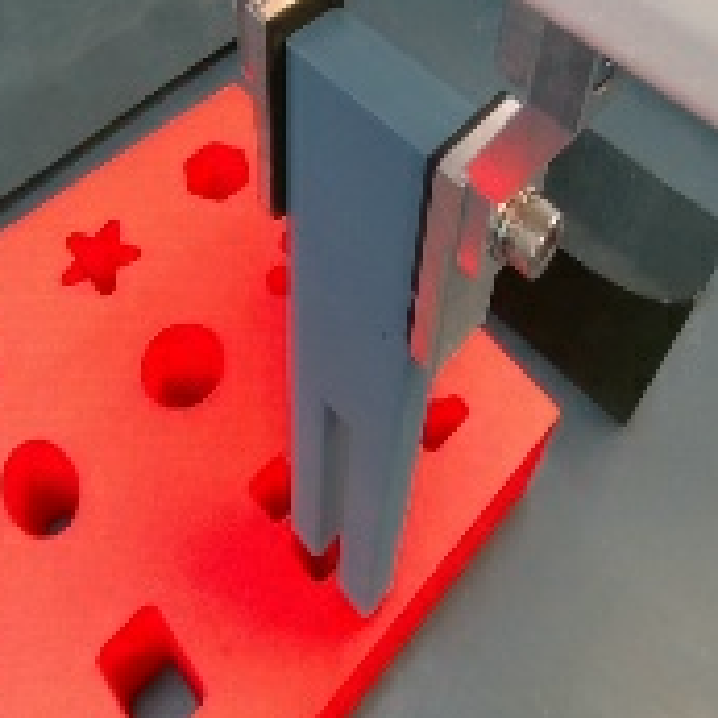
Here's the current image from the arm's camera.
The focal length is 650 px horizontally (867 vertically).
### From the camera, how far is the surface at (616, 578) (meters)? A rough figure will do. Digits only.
0.31

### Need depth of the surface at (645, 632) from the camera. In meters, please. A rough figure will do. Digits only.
0.29

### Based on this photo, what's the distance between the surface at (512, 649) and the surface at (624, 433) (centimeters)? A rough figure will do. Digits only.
11

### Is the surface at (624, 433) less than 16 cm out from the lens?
No

